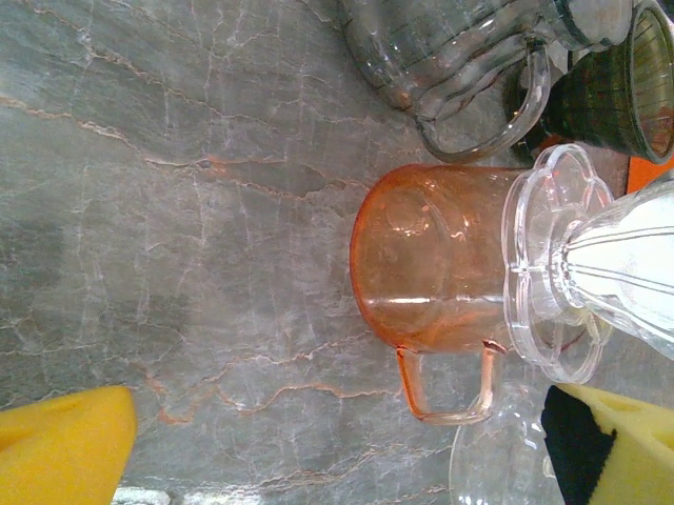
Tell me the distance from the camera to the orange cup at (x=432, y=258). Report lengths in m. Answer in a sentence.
The orange cup at (x=432, y=258) sits about 0.175 m away.

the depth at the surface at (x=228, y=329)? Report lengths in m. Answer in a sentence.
It's roughly 0.175 m from the lens.

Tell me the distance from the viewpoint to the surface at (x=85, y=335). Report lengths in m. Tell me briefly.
Close to 0.144 m.

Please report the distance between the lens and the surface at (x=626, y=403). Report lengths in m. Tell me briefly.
Somewhere near 0.079 m.

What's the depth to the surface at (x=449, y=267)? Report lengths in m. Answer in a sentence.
It's 0.170 m away.

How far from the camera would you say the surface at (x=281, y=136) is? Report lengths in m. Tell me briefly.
About 0.193 m from the camera.

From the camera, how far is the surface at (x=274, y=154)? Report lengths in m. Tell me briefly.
Depth: 0.190 m.

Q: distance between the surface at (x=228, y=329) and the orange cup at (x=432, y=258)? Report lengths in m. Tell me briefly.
Roughly 0.092 m in a straight line.

